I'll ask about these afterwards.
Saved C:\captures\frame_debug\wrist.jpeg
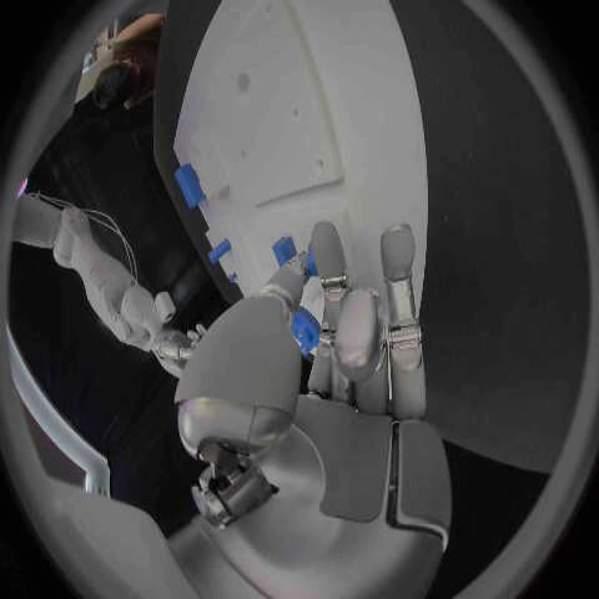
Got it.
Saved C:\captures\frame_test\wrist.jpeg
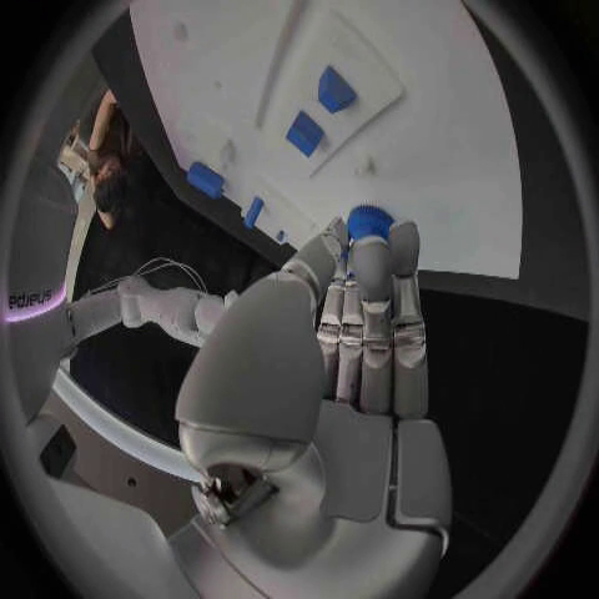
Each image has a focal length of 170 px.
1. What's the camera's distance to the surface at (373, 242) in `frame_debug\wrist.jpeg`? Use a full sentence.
The image puts the surface at (373, 242) in `frame_debug\wrist.jpeg` at a depth of 11cm.
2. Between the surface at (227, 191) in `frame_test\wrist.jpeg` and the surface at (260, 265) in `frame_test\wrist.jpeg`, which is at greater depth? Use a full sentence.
Looking at the surface at (227, 191) in `frame_test\wrist.jpeg` and the surface at (260, 265) in `frame_test\wrist.jpeg`, the one further back is the surface at (260, 265) in `frame_test\wrist.jpeg`.
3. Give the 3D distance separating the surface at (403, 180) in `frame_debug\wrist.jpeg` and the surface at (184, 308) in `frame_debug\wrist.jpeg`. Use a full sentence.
From the surface at (403, 180) in `frame_debug\wrist.jpeg` to the surface at (184, 308) in `frame_debug\wrist.jpeg` it is 137cm.
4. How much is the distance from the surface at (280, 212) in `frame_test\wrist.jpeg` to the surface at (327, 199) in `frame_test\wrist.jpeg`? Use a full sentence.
Taking depth into account, the surface at (280, 212) in `frame_test\wrist.jpeg` and the surface at (327, 199) in `frame_test\wrist.jpeg` are 9cm apart.
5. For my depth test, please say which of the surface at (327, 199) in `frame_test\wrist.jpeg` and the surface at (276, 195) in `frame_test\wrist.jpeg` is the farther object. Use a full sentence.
When the surface at (327, 199) in `frame_test\wrist.jpeg` and the surface at (276, 195) in `frame_test\wrist.jpeg` are compared by camera distance, the farther is the surface at (276, 195) in `frame_test\wrist.jpeg`.
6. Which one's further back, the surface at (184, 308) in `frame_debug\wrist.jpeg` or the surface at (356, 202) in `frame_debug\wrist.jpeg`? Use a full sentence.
Out of the surface at (184, 308) in `frame_debug\wrist.jpeg` and the surface at (356, 202) in `frame_debug\wrist.jpeg`, the one further from the camera is the surface at (184, 308) in `frame_debug\wrist.jpeg`.
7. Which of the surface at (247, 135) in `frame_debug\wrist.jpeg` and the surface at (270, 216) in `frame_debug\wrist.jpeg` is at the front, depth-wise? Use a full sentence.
From the camera's viewpoint, the closer of the surface at (247, 135) in `frame_debug\wrist.jpeg` and the surface at (270, 216) in `frame_debug\wrist.jpeg` is the surface at (247, 135) in `frame_debug\wrist.jpeg`.
